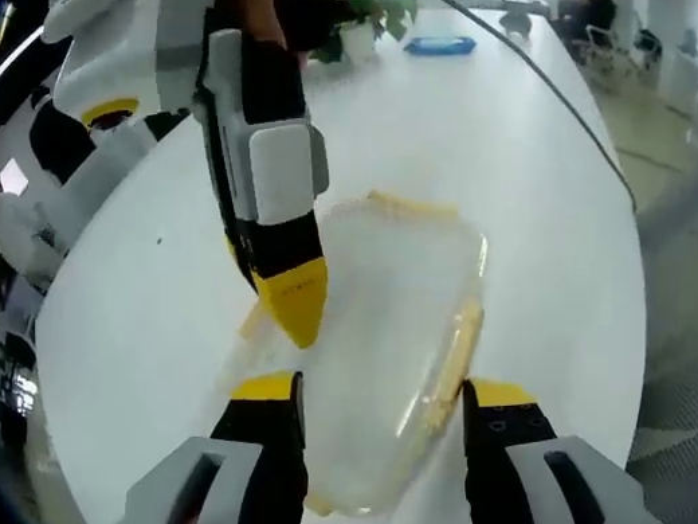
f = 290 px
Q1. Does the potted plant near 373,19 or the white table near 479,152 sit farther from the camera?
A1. the potted plant

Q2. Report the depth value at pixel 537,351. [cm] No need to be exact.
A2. 16 cm

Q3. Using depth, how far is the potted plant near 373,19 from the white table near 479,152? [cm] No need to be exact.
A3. 47 cm

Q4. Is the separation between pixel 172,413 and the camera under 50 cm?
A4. yes

